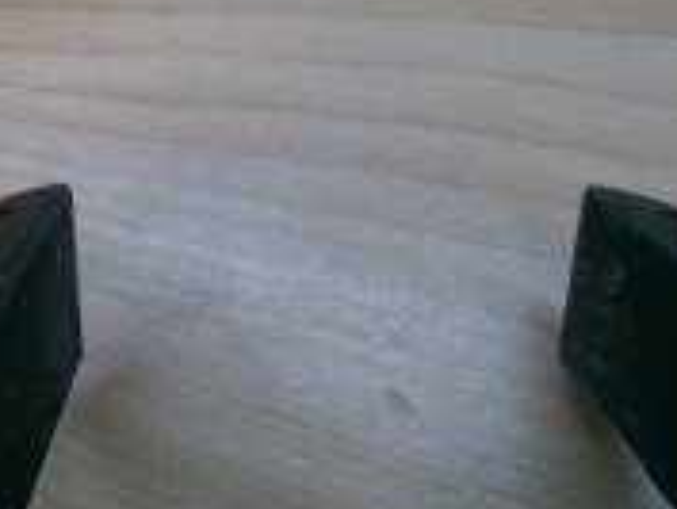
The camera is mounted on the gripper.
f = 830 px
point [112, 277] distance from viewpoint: 115 millimetres
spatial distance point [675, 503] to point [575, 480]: 26 millimetres
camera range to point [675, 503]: 79 millimetres
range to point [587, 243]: 91 millimetres
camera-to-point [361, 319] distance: 113 millimetres
